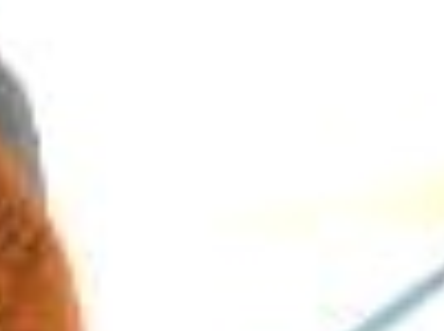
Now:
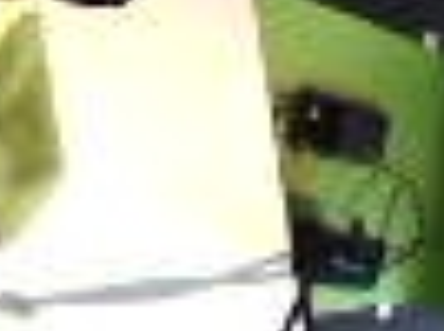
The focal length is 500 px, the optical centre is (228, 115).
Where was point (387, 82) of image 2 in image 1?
out of view
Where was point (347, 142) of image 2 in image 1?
out of view
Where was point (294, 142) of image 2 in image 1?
hidden
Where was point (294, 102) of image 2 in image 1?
out of view
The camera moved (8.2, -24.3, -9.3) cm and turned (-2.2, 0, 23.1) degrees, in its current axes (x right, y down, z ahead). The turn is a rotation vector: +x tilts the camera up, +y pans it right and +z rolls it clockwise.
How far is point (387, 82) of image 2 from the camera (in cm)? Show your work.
Same point in image 1: out of view, so can't triangulate
Depth ≈ 64.7 cm
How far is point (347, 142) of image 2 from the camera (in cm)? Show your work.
Same point in image 1: out of view, so can't triangulate
Depth ≈ 56.9 cm
